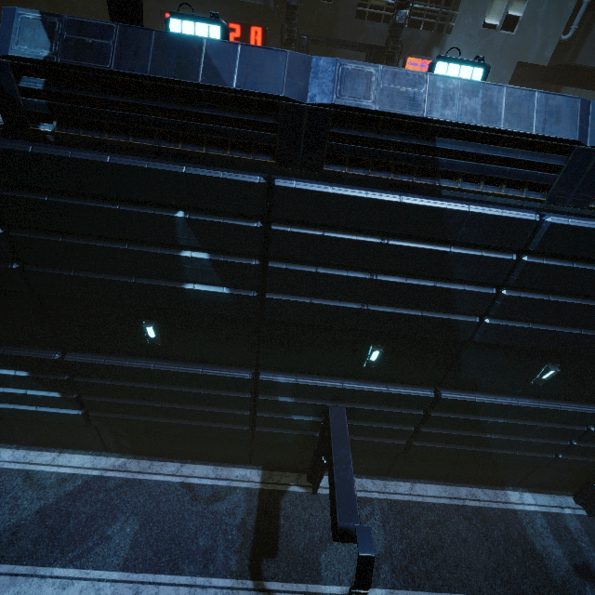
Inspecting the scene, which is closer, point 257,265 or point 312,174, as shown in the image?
point 312,174

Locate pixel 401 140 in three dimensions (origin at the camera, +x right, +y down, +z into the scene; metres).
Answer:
(2.10, -3.18, 6.03)

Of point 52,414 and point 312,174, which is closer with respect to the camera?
point 312,174

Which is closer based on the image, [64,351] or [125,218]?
[125,218]

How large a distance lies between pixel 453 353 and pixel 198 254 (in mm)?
7782

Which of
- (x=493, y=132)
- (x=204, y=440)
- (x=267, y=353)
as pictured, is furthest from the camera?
(x=204, y=440)

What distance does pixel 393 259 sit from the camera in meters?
7.02

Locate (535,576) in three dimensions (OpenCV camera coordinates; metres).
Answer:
(8.71, 10.25, 10.91)

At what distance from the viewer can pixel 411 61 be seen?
14.8m

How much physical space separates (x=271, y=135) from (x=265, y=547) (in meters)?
13.1

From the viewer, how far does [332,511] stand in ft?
25.9

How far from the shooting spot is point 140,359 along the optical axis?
30.9 feet

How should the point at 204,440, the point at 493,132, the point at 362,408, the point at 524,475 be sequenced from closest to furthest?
the point at 493,132 < the point at 362,408 < the point at 204,440 < the point at 524,475

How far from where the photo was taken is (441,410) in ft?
33.3

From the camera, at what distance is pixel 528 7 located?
1367cm

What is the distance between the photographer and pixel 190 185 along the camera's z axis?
617 centimetres

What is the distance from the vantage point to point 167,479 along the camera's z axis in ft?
39.5

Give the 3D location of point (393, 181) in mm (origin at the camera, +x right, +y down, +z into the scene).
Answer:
(2131, -2564, 6590)

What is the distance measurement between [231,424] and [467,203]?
401 inches

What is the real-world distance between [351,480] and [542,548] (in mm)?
10133

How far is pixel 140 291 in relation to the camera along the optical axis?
7.68 meters

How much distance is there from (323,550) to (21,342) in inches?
483

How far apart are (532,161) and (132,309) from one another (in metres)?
10.3
